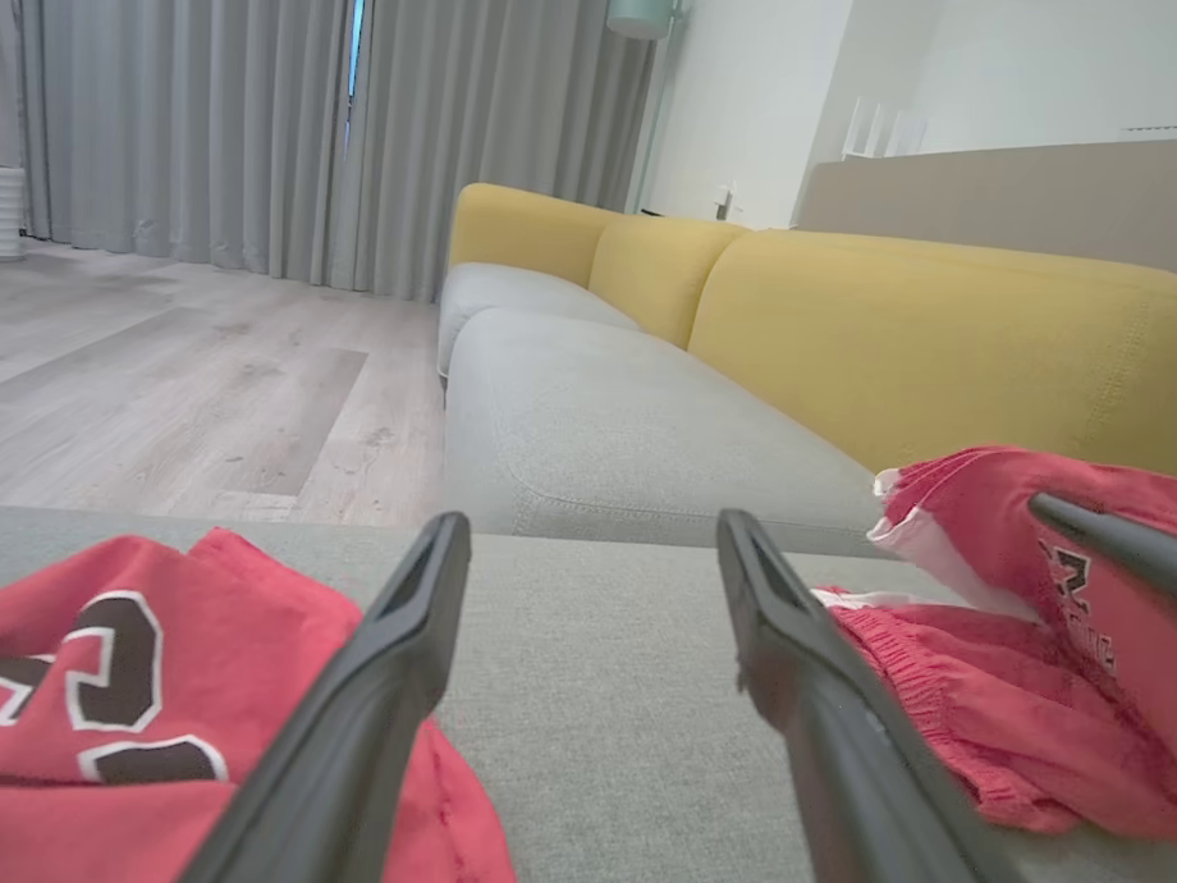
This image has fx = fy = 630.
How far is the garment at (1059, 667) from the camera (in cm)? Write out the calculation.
True span ≈ 15.3 cm
Edge pixels: (1042, 829), (1082, 463)
Apparent span = √((1082 − 1042)² + (829 − 463)²) = 368 px
Depth = focal length × true span ÷ apparent span = 630 × 15.3 ÷ 368 = 26.2 cm
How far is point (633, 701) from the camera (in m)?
0.28
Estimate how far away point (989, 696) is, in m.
0.26
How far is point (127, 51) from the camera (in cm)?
274.5
